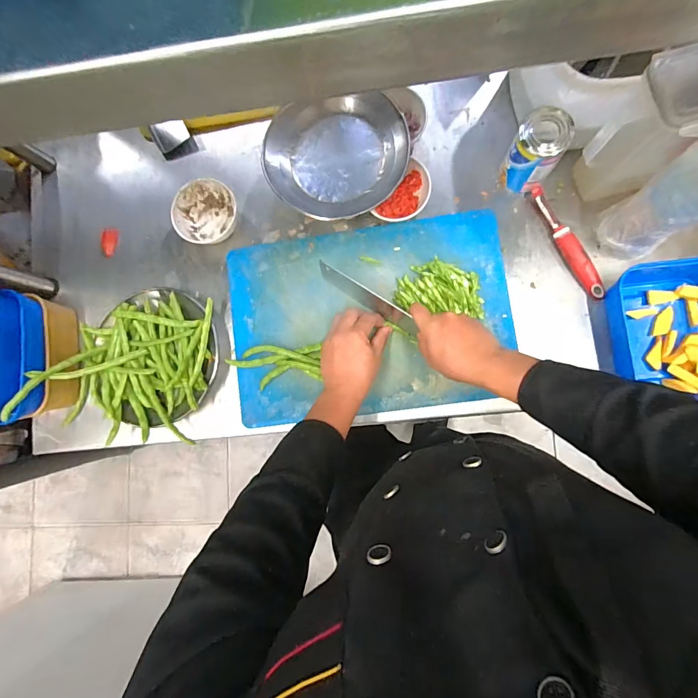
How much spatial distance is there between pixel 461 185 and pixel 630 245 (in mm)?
269

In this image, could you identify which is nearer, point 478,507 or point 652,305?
point 478,507

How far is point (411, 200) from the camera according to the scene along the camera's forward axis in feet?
2.021

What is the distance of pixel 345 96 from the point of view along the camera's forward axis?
1.854 ft

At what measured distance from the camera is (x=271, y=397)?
0.625 m

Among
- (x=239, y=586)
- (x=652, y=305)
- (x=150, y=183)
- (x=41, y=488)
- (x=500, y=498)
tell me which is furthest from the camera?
(x=41, y=488)

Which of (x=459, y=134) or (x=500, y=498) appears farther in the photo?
(x=459, y=134)

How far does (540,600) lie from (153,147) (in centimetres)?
83.8

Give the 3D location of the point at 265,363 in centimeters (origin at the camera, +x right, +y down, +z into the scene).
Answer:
(-13.3, 2.2, 62.6)

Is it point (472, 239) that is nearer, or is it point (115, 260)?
point (472, 239)

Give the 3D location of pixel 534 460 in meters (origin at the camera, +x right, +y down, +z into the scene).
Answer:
(0.157, 0.093, 0.328)

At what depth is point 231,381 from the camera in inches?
26.44

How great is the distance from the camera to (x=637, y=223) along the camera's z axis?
510 mm

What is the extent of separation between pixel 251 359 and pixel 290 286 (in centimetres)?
13.4

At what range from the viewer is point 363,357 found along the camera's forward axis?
53.2 cm

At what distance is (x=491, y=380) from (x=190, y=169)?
2.058 ft

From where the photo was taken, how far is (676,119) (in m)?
0.394

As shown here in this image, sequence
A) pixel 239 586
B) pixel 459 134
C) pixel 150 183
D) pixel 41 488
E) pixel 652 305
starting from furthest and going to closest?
pixel 41 488 → pixel 150 183 → pixel 459 134 → pixel 652 305 → pixel 239 586

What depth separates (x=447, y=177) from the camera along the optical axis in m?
0.639

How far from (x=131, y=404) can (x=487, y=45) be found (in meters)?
0.733

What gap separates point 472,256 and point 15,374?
0.697m

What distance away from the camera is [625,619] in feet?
0.623

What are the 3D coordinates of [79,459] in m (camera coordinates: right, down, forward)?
(-0.512, 0.207, 0.765)
